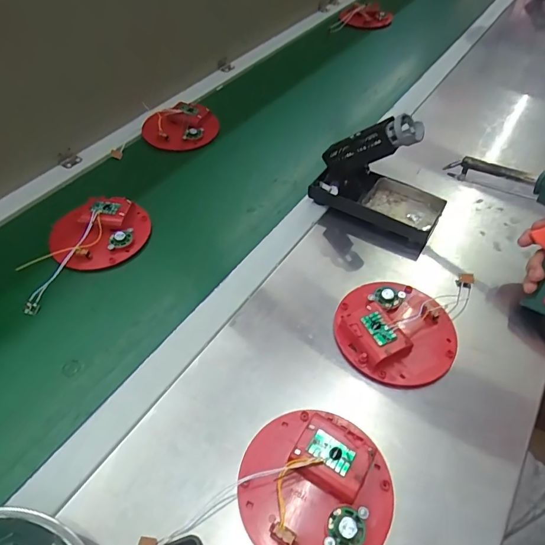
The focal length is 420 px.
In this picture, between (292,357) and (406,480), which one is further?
(292,357)

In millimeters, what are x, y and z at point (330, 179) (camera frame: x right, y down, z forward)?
(78, -126, 572)

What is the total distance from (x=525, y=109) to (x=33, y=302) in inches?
48.29

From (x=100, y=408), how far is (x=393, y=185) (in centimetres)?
44.8

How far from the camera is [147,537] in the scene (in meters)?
0.320

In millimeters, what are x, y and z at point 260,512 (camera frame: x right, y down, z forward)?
(-9, 188, 329)

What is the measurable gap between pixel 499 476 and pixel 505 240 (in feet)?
0.992

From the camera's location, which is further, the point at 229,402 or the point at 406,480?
the point at 229,402

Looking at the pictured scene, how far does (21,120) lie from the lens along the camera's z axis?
1.005 meters

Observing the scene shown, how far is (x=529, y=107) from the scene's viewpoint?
1.110 metres

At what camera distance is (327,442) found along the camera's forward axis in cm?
34.6

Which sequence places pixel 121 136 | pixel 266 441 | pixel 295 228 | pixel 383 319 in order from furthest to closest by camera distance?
pixel 121 136, pixel 295 228, pixel 383 319, pixel 266 441

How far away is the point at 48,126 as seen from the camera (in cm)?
102.6

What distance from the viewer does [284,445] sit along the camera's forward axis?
361mm

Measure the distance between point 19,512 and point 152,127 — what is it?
22.45 inches

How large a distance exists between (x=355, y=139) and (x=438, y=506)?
0.396m

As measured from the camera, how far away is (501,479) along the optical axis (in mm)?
341

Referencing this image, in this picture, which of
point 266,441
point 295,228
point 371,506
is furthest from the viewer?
point 295,228

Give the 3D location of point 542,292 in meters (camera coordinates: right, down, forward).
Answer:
(0.282, 0.021, 0.439)

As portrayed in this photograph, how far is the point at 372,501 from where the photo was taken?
0.330 meters

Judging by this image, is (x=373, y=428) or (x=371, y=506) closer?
(x=371, y=506)

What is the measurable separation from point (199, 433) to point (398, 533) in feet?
0.584

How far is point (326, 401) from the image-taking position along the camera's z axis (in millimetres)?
398
